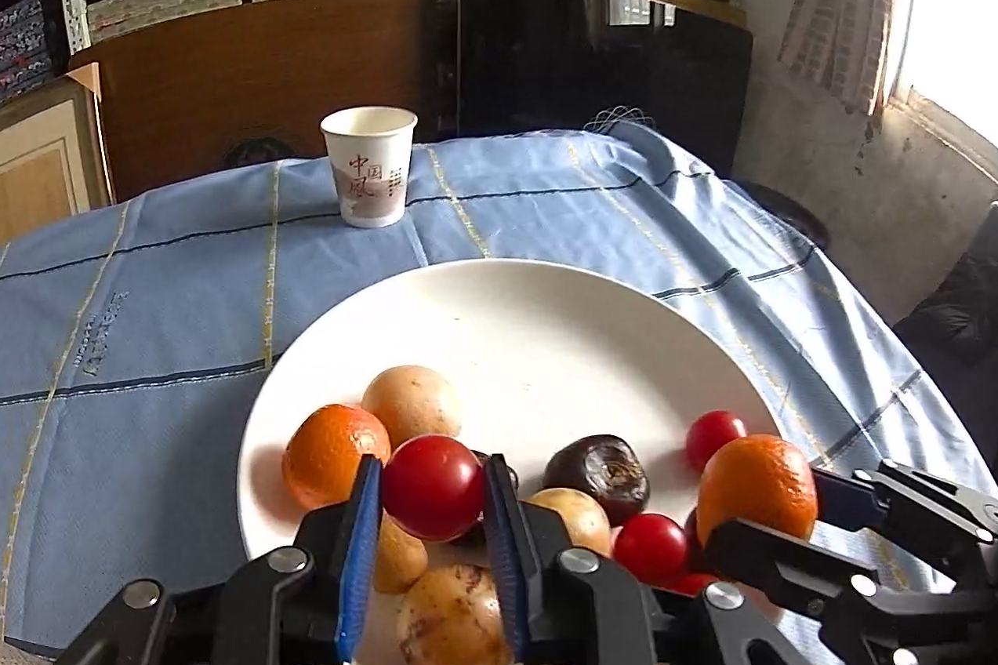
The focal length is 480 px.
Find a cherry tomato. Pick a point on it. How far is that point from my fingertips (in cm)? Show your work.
Where the fingertips would meet: pixel (430, 477), depth: about 13.1 cm
Cherry tomato: pixel (434, 486), depth: about 11.3 cm
Ahead = object depth - fingertip depth = 11.3 - 13.1 = -1.8 cm
Right of the fingertips: about 0.1 cm
Down from the fingertips: about -0.2 cm
Total distance = sqrt(ahead^2 + right^2 + down^2) = sqrt((-1.8)^2 + 0.1^2 + (-0.2)^2) = 1.8 cm
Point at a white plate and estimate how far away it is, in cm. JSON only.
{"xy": [514, 321], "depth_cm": 28.1}
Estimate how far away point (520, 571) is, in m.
0.079
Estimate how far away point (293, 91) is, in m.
0.986
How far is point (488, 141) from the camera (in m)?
0.477
